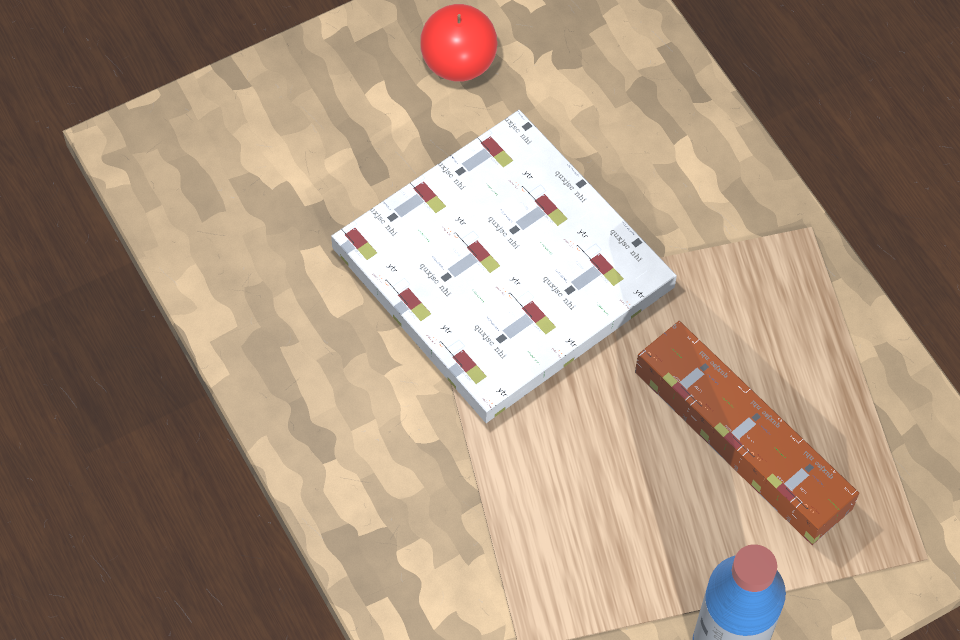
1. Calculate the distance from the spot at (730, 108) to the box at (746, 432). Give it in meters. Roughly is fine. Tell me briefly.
Looks like 0.3 metres.
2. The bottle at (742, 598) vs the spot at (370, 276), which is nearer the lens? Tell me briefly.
Should be the bottle at (742, 598).
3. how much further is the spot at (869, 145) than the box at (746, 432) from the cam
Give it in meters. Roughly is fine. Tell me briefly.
Estimated 1.0 metres.
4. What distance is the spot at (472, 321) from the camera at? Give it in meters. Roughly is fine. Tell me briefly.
Estimated at 1.8 metres.
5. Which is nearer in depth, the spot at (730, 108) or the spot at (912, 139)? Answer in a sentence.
The spot at (730, 108) is nearer.
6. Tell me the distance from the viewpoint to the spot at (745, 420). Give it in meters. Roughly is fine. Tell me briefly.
1.8 metres.
